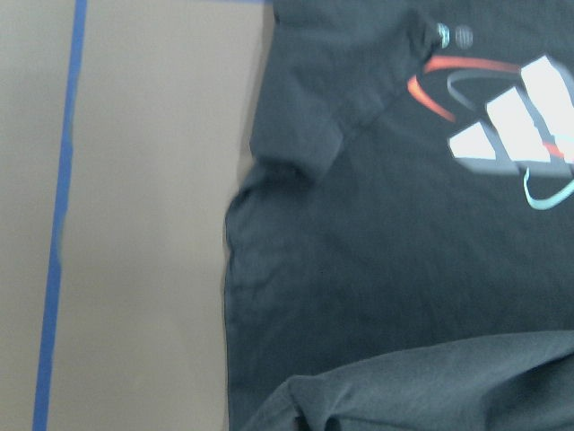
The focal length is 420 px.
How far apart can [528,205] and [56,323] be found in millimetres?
394

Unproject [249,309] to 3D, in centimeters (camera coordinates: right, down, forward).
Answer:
(-2.9, 7.1, 32.6)

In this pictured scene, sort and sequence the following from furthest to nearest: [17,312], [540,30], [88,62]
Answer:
[540,30] → [88,62] → [17,312]

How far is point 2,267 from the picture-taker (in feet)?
1.033

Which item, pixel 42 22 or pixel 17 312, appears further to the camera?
pixel 42 22

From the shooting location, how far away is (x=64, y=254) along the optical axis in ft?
1.053

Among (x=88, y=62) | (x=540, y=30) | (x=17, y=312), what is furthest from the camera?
(x=540, y=30)

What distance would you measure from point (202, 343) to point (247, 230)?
0.094 metres

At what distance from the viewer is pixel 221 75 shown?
36.0cm

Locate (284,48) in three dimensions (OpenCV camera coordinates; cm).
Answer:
(-0.2, -14.4, 35.5)

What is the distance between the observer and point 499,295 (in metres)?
0.342

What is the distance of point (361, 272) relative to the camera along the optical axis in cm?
33.6

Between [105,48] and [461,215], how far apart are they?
33.3cm

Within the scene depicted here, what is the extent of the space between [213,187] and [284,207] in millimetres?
60

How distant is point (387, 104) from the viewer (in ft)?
1.183

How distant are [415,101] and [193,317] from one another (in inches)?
10.25

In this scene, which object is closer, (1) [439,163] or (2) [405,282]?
(2) [405,282]

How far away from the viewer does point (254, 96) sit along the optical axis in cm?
35.9

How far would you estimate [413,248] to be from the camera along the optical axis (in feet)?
1.121

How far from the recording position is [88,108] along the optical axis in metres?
0.344

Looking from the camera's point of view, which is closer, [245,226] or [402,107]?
[245,226]

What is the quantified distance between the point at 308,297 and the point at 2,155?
0.267 metres

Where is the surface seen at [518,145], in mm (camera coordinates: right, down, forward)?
(205, -64, 368)
